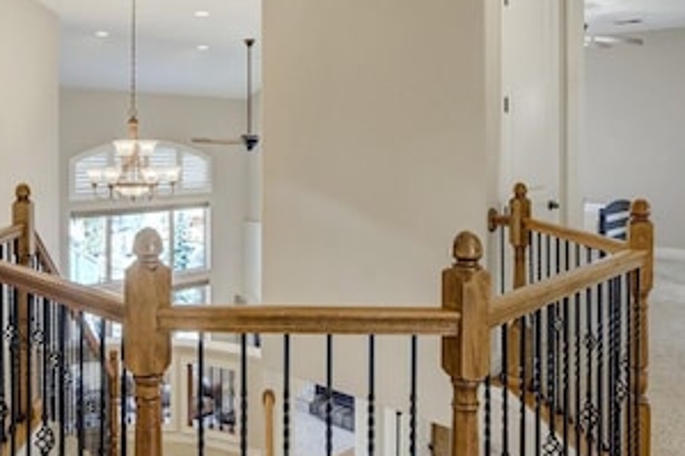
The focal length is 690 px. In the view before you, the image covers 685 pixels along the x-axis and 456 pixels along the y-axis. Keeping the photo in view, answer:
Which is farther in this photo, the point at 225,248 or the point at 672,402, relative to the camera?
the point at 225,248

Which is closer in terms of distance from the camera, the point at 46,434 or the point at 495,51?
the point at 46,434

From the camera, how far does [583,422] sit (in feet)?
11.9

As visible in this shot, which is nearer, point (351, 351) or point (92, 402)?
point (351, 351)

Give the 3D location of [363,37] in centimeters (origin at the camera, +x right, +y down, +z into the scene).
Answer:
(12, -121, 430)

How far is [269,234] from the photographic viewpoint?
4.93 m

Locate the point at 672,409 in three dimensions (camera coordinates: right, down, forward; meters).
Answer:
(1.57, 0.84, 3.71)

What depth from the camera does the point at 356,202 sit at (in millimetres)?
4467

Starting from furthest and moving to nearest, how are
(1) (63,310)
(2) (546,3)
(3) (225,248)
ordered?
(3) (225,248) → (2) (546,3) → (1) (63,310)

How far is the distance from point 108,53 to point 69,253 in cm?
320

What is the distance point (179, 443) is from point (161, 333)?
16.5 ft

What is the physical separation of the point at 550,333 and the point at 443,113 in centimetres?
185

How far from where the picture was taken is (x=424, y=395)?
4.30 meters

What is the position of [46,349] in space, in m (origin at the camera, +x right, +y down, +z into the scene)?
(-1.01, 0.41, 2.33)

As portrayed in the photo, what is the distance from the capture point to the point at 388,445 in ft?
18.4

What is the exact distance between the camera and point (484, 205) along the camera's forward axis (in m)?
3.92

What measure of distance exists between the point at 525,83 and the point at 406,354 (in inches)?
70.6

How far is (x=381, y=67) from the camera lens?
13.9 ft

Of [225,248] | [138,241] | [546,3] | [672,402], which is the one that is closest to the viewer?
[138,241]

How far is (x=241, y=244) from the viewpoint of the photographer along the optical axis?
1242 cm

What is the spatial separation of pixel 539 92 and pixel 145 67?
21.6ft

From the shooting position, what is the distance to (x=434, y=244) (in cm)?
413

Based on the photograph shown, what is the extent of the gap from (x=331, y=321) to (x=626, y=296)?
61.5 inches
